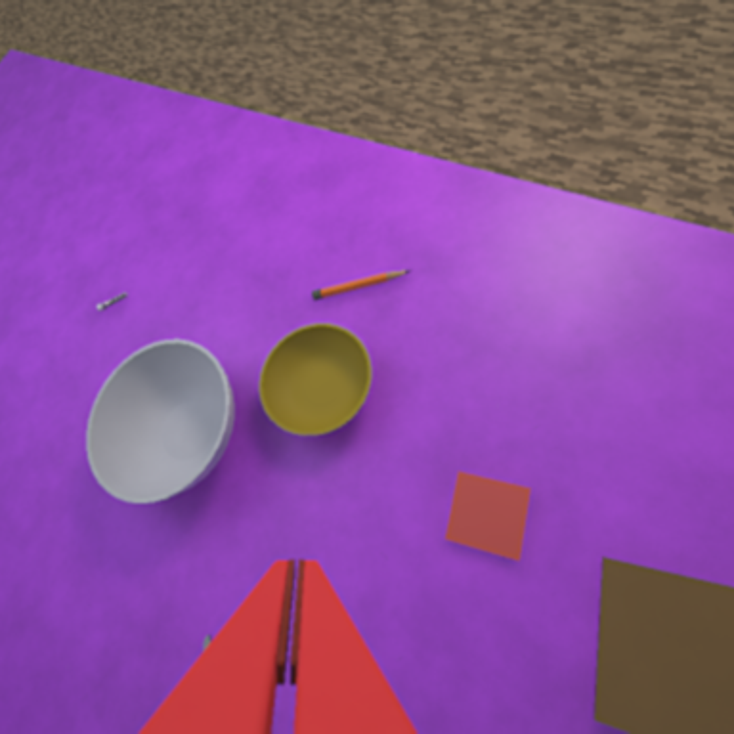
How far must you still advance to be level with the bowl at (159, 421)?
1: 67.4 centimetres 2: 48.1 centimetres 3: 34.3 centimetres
3: 34.3 centimetres

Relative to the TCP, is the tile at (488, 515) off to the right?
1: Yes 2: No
1: Yes

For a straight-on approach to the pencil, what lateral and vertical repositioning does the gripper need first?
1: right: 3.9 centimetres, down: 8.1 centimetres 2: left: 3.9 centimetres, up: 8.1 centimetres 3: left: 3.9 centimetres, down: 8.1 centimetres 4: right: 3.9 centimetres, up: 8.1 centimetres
4: right: 3.9 centimetres, up: 8.1 centimetres

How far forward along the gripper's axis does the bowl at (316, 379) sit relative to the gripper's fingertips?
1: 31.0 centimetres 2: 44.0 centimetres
1: 31.0 centimetres

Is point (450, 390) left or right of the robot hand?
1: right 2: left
1: right

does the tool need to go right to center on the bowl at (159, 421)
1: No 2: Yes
1: No

